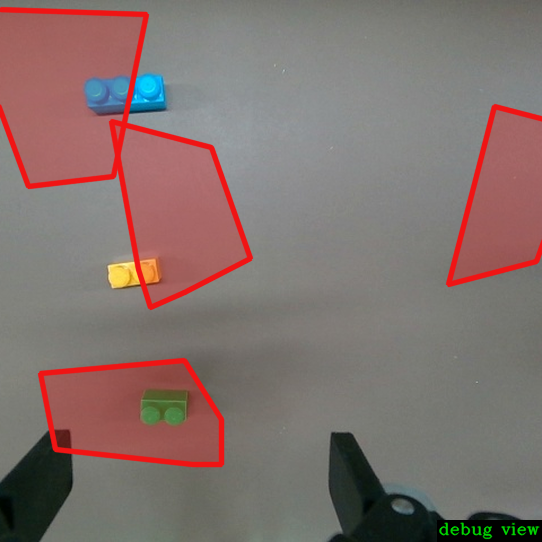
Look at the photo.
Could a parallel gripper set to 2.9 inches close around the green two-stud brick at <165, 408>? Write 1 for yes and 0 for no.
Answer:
1
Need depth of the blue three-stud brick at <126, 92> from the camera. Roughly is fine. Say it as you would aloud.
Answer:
twenty-one inches
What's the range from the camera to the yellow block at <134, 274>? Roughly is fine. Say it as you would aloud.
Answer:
twenty-two inches
